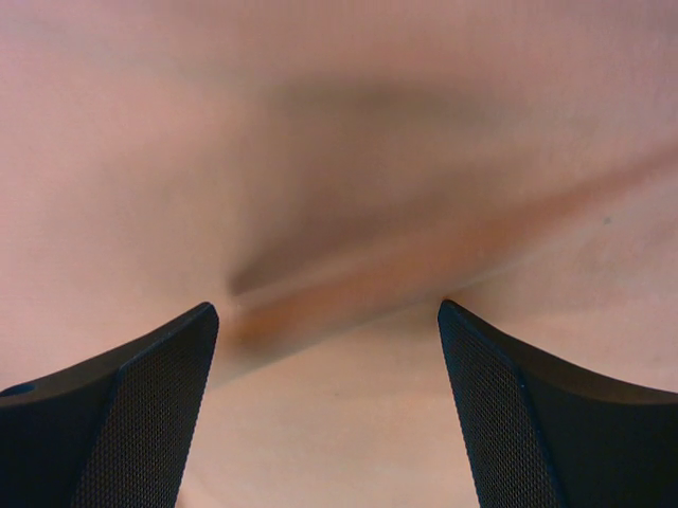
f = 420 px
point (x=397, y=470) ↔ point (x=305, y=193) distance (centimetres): 15
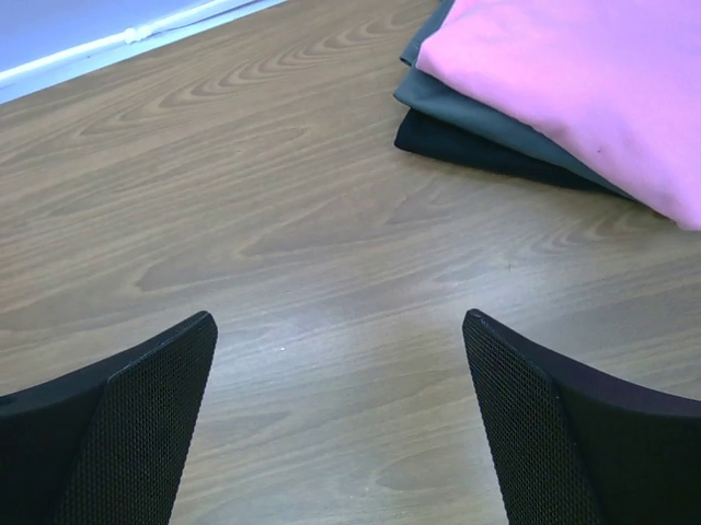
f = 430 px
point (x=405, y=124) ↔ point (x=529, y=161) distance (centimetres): 10
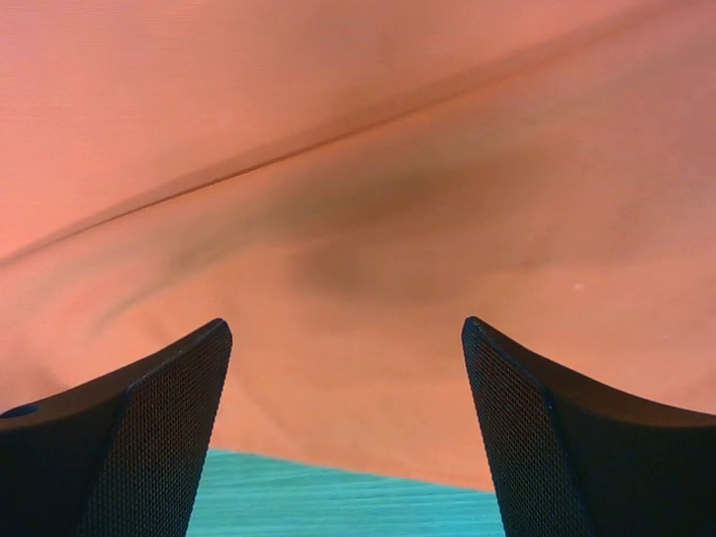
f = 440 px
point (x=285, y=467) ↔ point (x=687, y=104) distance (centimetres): 25
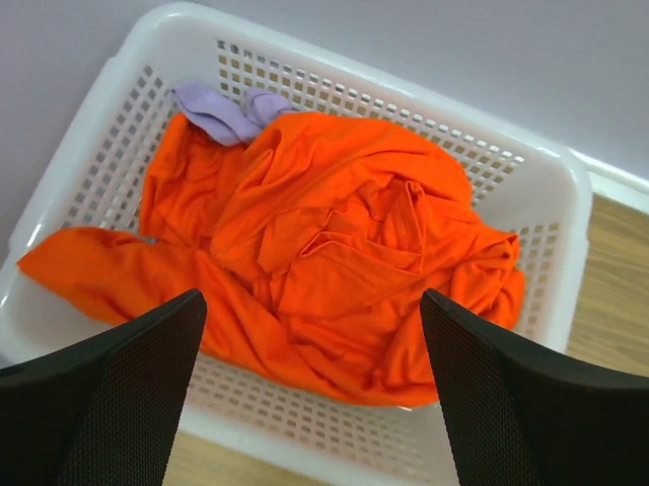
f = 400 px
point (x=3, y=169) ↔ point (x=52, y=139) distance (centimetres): 4
